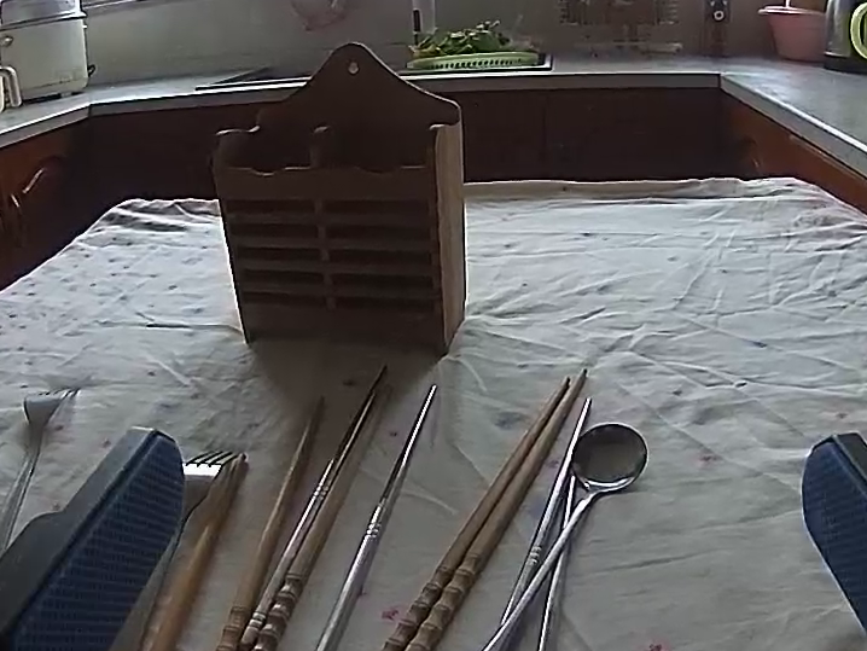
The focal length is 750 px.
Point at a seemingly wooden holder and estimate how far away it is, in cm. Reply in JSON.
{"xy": [342, 201], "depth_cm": 43.9}
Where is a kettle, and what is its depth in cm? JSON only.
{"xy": [838, 53], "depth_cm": 148.1}
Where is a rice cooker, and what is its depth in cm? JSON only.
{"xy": [40, 25], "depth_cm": 173.2}
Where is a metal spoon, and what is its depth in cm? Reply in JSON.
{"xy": [610, 451], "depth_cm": 33.2}
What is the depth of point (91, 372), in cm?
42.7
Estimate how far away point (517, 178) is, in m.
1.546
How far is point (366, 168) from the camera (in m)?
0.435
